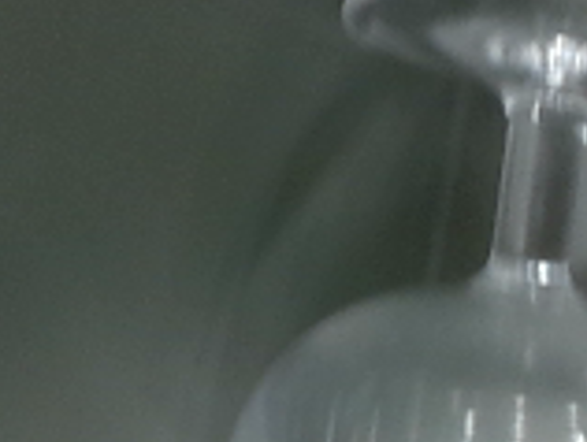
Operator: Looking at this photo, what's the depth of point (183, 24) in inches? No need to be exact. Tell me briefly.
Robot: Depth: 6 inches.
Operator: whats closer to the camera point (35, 280) or point (261, 273)
Answer in a sentence.
Robot: Point (35, 280) sits closer.
Operator: In the actual world, point (261, 273) is how far from point (351, 269) in inches? No need to be exact. Tell me briefly.
Robot: Approximately 1 inch.
Operator: At what distance from the camera does point (87, 287) appear in inches? No need to be exact. Tell me briefly.
Robot: Depth: 6 inches.
